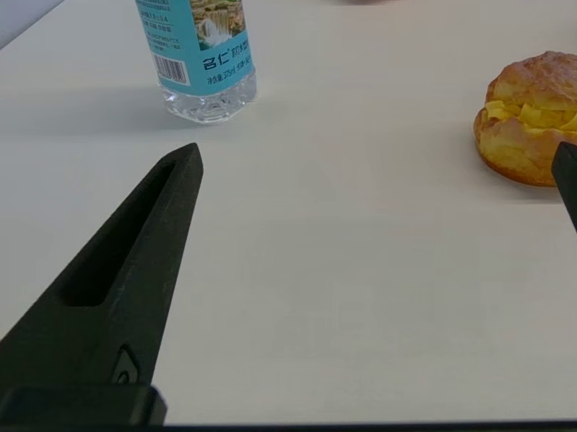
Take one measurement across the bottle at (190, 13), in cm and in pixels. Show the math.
Real size: about 6.2 cm
Opposite edges: (140, 21), (242, 6)
Apparent size = sqrt((242 - 140)^2 + (21 - 6)^2) = 103 px
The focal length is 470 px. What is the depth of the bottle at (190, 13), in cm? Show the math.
Distance from the camera = focal length * real size / apparent size = 470 * 6.2 / 103 = 28.3 cm
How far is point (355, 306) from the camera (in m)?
0.207
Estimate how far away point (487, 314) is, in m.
0.203
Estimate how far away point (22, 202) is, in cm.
26.3
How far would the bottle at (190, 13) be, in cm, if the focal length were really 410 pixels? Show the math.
Distance from the camera = focal length * real size / apparent size = 410 * 6.2 / 103 = 24.7 cm
